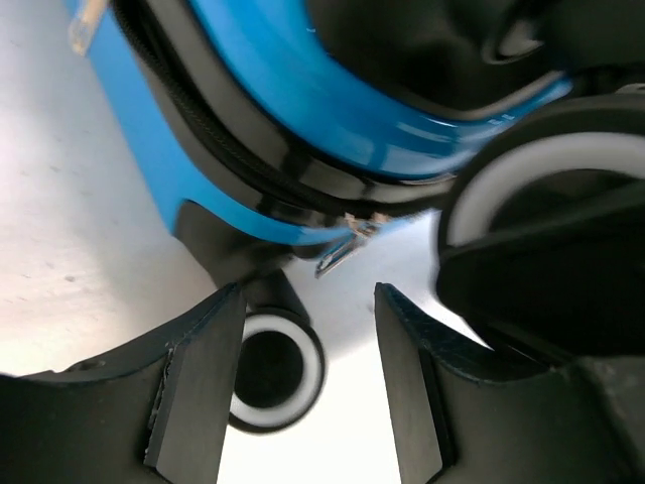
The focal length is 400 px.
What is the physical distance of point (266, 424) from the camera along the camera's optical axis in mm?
181

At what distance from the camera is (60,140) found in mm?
221

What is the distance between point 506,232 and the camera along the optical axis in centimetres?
6.6

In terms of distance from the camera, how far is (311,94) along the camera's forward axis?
0.374 feet

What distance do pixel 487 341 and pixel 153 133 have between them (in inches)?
6.98

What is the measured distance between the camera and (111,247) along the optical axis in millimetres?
212

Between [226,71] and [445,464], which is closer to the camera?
[445,464]

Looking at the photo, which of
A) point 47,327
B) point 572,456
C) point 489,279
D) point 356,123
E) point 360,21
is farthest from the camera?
point 47,327

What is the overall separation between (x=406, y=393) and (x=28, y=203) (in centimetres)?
21.1

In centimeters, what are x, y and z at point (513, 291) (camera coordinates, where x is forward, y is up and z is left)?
(6.5, -0.7, -3.1)

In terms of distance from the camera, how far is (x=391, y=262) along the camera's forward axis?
0.993 feet

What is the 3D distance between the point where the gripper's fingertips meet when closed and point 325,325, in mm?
110

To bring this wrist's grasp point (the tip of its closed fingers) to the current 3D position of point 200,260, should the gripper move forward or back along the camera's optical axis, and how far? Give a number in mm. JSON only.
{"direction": "forward", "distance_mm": 61}

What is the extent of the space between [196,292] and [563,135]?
0.658 ft

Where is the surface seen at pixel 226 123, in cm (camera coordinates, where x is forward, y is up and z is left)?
(13.3, 4.2, 3.4)

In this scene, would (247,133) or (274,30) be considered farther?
(247,133)

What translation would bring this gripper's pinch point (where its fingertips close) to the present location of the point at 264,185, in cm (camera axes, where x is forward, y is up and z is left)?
(-0.6, 3.9, 1.6)

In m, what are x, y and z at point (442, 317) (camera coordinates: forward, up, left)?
(0.306, -0.054, -0.091)

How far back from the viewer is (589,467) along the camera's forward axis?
0.035 meters

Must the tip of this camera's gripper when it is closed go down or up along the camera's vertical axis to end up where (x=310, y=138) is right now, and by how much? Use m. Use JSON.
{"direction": "up", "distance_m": 0.051}

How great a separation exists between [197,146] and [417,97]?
0.081 metres

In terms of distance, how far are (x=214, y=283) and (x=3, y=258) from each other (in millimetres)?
99

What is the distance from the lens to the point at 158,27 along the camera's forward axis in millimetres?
132

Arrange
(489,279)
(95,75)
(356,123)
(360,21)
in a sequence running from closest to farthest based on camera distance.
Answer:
1. (489,279)
2. (360,21)
3. (356,123)
4. (95,75)

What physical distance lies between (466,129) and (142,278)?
6.98 inches

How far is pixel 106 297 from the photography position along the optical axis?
201 millimetres

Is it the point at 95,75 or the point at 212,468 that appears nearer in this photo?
the point at 212,468
